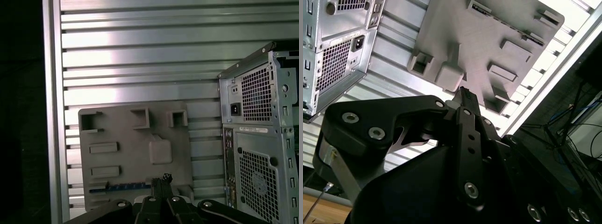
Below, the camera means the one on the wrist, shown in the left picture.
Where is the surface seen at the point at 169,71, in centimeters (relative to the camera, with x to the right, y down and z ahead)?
(4.1, -8.7, 38.3)

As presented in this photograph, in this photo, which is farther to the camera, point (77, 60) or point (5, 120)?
point (5, 120)

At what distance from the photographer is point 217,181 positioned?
378mm

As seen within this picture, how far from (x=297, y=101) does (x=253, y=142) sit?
0.079 m

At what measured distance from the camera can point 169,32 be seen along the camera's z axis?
0.385 m

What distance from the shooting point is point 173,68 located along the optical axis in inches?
15.10

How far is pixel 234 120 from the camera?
346 mm

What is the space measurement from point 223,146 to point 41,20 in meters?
1.374

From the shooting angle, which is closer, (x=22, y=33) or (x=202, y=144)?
(x=202, y=144)

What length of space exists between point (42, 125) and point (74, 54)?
0.986m

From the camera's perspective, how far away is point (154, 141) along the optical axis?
0.774ft

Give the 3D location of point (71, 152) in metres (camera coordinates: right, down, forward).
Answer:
(-0.158, 0.078, 0.373)

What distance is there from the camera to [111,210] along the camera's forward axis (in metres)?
0.101

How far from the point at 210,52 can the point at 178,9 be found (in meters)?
0.116

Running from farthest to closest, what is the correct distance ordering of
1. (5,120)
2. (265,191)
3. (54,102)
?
(5,120)
(54,102)
(265,191)

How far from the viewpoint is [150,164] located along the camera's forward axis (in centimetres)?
36.9

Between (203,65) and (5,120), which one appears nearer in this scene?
(203,65)

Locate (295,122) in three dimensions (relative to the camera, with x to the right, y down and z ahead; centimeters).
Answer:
(18.0, 1.0, 22.5)

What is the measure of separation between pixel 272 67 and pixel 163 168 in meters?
0.254

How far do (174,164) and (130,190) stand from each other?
3.99 inches

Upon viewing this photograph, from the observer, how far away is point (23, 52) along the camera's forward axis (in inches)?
46.91

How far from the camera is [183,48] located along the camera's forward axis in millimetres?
385

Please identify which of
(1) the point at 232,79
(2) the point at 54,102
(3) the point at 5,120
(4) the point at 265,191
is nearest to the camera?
(4) the point at 265,191
